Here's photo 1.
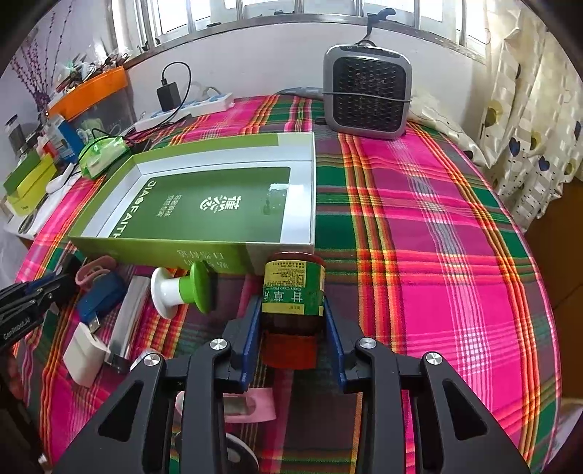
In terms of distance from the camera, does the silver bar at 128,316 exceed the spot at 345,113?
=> Nope.
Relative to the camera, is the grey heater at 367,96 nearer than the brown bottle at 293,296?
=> Nope.
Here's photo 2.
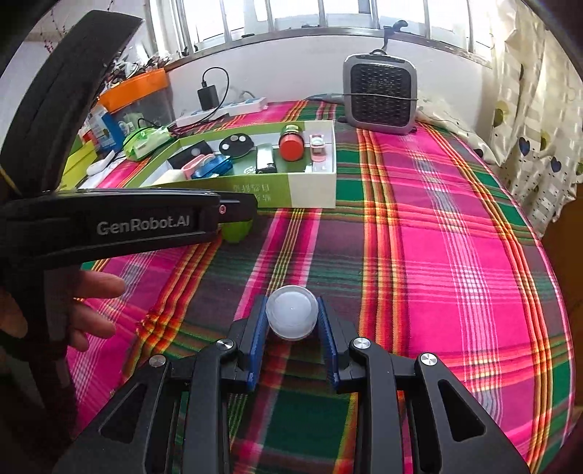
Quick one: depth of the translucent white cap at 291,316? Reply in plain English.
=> From the viewpoint of this photo, the translucent white cap at 291,316 is 11.0 cm away.
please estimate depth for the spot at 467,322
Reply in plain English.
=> The camera sees the spot at 467,322 at a depth of 10.3 cm.
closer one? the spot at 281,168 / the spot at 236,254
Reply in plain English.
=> Looking at the spot at 281,168 and the spot at 236,254, what sits nearer the lens is the spot at 236,254.
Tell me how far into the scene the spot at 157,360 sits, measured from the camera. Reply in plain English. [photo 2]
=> From the lens, the spot at 157,360 is about 6.3 cm away.
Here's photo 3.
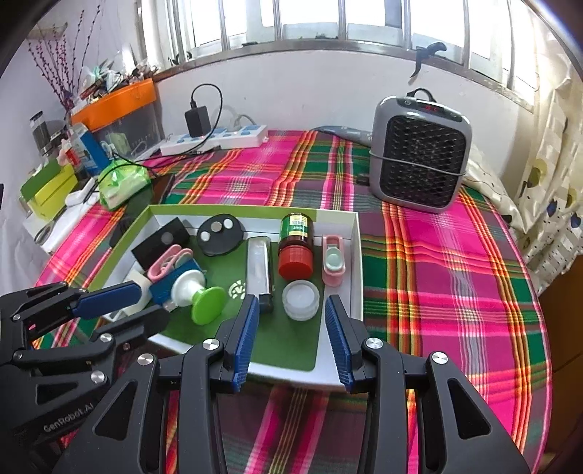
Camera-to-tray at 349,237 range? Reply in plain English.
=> The tray at 349,237 is at a depth of 20.5 cm.
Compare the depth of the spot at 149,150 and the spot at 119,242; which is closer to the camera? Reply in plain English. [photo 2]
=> Looking at the spot at 149,150 and the spot at 119,242, what sits nearer the lens is the spot at 119,242.
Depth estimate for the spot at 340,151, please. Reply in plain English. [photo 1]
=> The spot at 340,151 sits 24.6 cm from the camera.
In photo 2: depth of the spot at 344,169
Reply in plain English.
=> The photo places the spot at 344,169 at a depth of 23.1 cm.
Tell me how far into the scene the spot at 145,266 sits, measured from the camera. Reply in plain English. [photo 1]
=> The distance from the camera to the spot at 145,266 is 15.7 cm.
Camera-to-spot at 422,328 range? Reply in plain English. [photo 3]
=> The spot at 422,328 is at a depth of 14.7 cm.
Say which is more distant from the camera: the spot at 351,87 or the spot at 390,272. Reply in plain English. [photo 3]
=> Between the spot at 351,87 and the spot at 390,272, the greater distance from the camera belongs to the spot at 351,87.
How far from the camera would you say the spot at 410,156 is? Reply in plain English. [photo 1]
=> The spot at 410,156 lies at roughly 24.2 cm from the camera.
